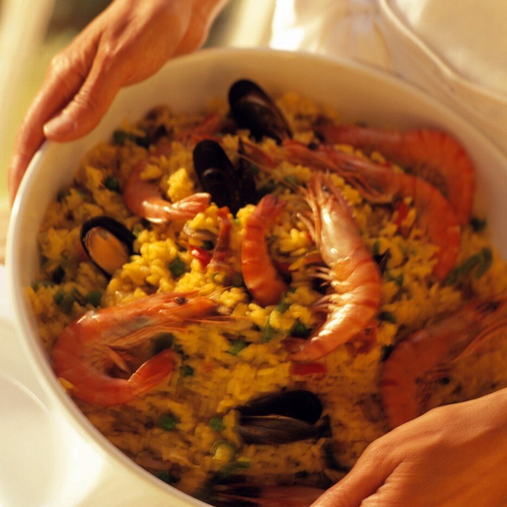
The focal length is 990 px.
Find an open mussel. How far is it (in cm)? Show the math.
Pixel: (282, 419)
Endpoints: (236, 426), (327, 417)
Size in pixels = sqrt((327 - 236)^2 + (426 - 417)^2) = 91 px
True size: about 5.8 cm
Distance = focal length * true size / size in pixels = 990 * 5.8 / 91 = 63.1 cm
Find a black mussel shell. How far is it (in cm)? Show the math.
Pixel: (276, 429)
Endpoints: (234, 428), (327, 429)
Size in pixels = sqrt((327 - 234)^2 + (429 - 428)^2) = 93 px
True size: about 5.9 cm
Distance = focal length * true size / size in pixels = 990 * 5.9 / 93 = 62.8 cm
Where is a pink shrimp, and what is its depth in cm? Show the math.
Pixel: (342, 271)
Endpoints: (328, 176), (342, 343)
Size in pixels = sqrt((342 - 328)^2 + (343 - 176)^2) = 168 px
True size: about 11.3 cm
Distance = focal length * true size / size in pixels = 990 * 11.3 / 168 = 66.6 cm
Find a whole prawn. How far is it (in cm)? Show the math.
Pixel: (381, 192)
Endpoints: (245, 145), (458, 233)
Size in pixels = sqrt((458 - 245)^2 + (233 - 145)^2) = 230 px
True size: about 17.2 cm
Distance = focal length * true size / size in pixels = 990 * 17.2 / 230 = 74.0 cm
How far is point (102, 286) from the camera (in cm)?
67.0
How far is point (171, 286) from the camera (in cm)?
65.7
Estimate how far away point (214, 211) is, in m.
0.674
